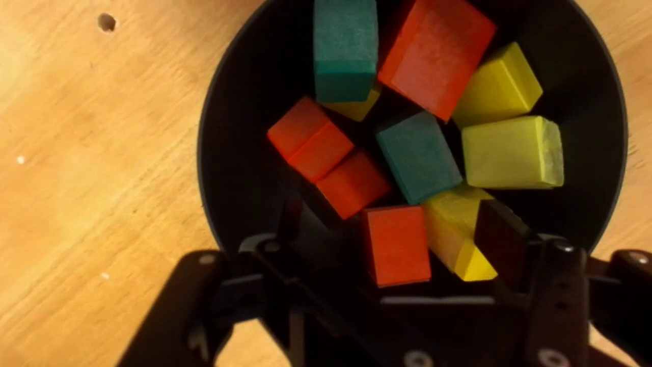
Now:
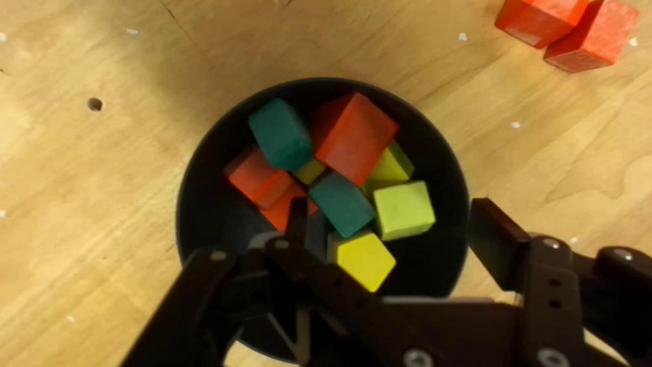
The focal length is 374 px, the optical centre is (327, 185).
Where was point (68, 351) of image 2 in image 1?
[106, 310]
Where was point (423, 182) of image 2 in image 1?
[541, 119]
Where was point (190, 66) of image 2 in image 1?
out of view
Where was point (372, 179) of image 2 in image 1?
[466, 113]
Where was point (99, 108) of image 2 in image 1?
[112, 27]
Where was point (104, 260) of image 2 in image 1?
[134, 213]
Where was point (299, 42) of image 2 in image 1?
out of view
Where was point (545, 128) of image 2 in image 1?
out of view
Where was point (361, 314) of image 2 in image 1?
on the gripper
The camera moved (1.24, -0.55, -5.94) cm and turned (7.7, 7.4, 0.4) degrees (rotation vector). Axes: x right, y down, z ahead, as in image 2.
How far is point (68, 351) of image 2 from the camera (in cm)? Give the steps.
In image 1: (106, 310)
Lens distortion: small
Corrected for the turn = (106, 310) rotated by (-7.7, -7.4, -0.4) degrees = (20, 386)
Shift in x = 20 - 68 = -48 px
Pixels from centre = 20 - 327 = -307 px
Depth = (focal length * move right - pixels from centre * move ahead) / shift = (374 * 1.24 - (-307) * (-5.94)) / (-48) = (463.76 - 1823.58) / (-48) = -1359.82 / (-48) = 28.3 cm
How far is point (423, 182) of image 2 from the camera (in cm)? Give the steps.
In image 1: (541, 119)
Lens distortion: small
Corrected for the turn = (541, 119) rotated by (-7.7, -7.4, -0.4) degrees = (478, 171)
Shift in x = 478 - 423 = 55 px
Pixels from centre = 478 - 327 = 151 px
Depth = (focal length * move right - pixels from centre * move ahead) / shift = (374 * 1.24 - 151 * (-5.94)) / 55 = (463.76 - (-896.94)) / 55 = 1360.7 / 55 = 24.7 cm
